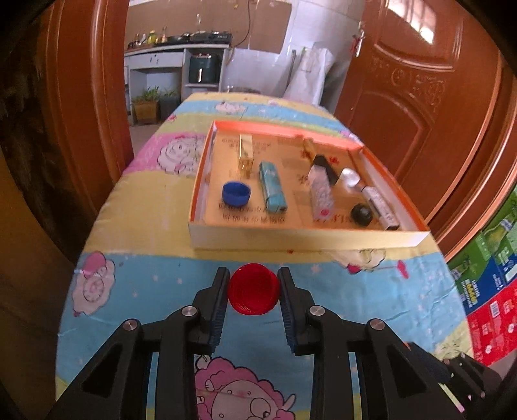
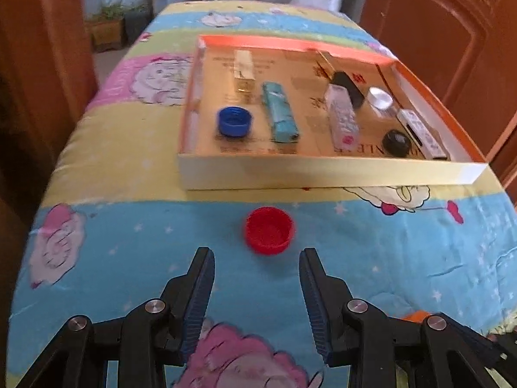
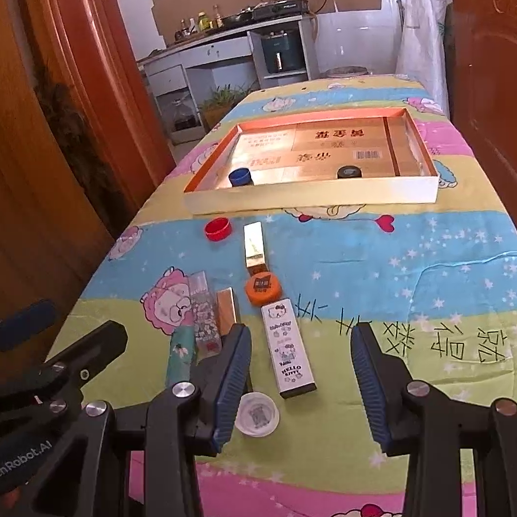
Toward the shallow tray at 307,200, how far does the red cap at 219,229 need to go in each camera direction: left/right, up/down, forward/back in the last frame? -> right: 100 mm, then up: 32 mm, then back: 6 mm
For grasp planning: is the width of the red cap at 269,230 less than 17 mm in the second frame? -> no
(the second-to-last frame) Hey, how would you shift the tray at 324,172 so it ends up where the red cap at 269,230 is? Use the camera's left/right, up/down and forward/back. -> left: 40 mm, then down: 37 mm, then back: 19 mm
